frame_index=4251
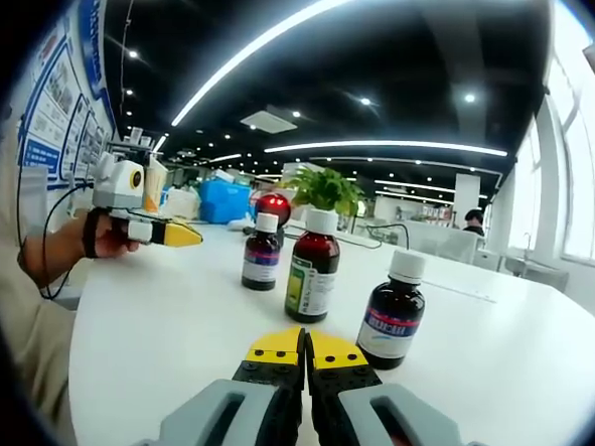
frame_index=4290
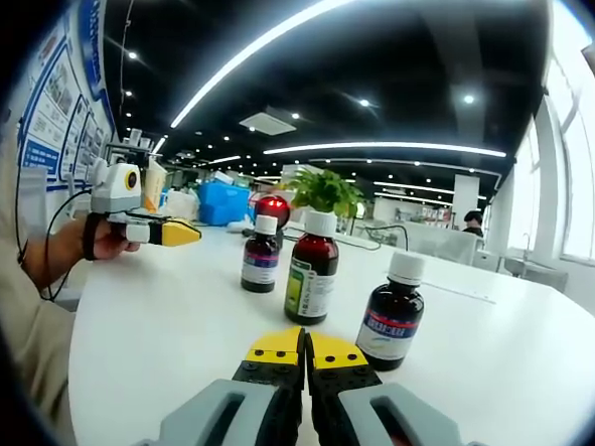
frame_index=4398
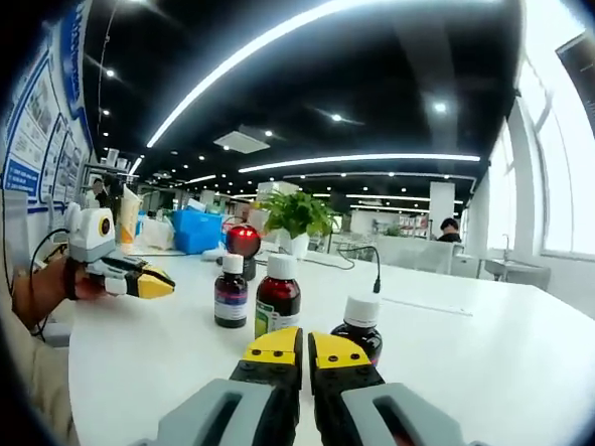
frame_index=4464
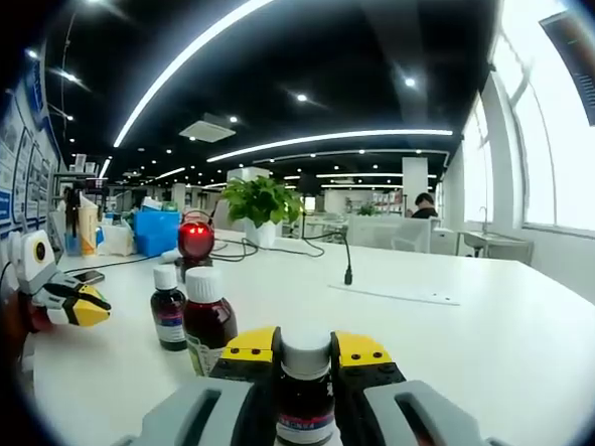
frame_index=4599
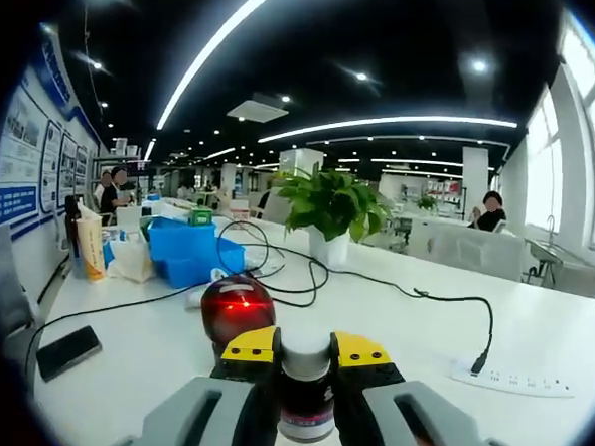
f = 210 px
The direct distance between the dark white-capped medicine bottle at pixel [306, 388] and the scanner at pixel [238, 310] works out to 13.7cm.
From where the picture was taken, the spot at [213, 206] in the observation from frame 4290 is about 71.3cm away.
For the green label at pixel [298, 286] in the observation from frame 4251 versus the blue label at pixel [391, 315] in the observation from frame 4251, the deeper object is the green label.
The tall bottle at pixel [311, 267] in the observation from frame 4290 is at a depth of 19.8cm.
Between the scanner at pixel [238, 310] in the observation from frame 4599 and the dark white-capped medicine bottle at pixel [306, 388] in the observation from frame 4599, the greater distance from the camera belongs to the scanner.
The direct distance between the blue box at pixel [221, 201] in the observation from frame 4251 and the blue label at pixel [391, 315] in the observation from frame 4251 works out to 69.6cm.
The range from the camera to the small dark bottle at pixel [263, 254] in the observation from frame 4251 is 26.4cm.
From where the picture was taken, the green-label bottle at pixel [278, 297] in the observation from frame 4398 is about 20.2cm away.
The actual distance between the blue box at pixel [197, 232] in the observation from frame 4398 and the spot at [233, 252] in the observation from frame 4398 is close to 29.1cm.
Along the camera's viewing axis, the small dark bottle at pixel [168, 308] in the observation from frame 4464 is 18.9cm out.
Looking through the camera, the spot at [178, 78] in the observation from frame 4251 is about 269.0cm away.
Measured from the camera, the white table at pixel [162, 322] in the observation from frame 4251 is 15.0cm away.
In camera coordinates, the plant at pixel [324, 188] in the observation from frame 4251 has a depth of 92.1cm.
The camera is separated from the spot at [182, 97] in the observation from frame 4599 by 316.4cm.
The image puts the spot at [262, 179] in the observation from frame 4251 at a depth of 519.9cm.
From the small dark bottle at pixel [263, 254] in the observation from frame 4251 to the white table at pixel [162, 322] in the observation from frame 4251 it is 14.9cm.
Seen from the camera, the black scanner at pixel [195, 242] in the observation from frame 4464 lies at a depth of 42.1cm.
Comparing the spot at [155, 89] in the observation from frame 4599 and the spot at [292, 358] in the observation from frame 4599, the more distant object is the spot at [155, 89] in the observation from frame 4599.
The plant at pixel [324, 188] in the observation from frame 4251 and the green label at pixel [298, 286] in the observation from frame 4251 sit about 75.7cm from each other.
